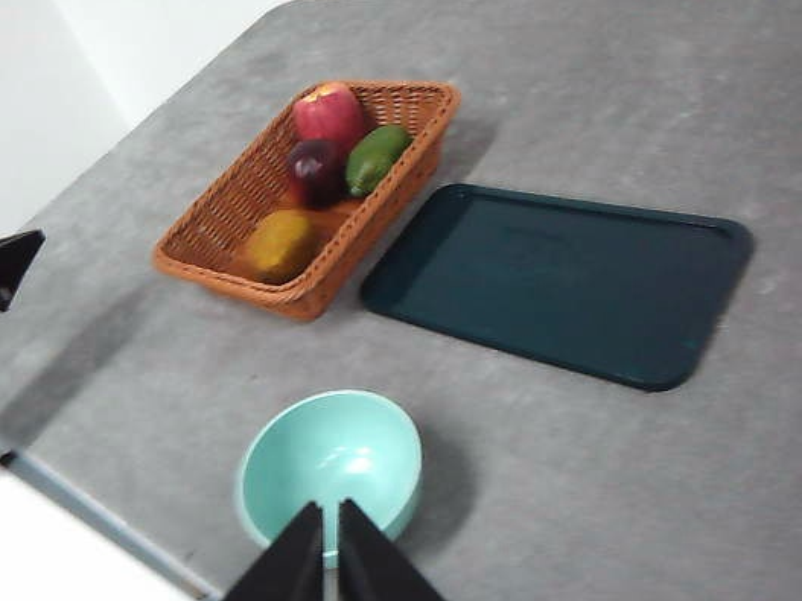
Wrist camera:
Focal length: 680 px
Measured along its longest side, the dark tray is about 27.1 cm.
Judging by eye, the bowl is 48.2 cm from the camera.
The range from the camera to the dark tray is 53.4 cm.
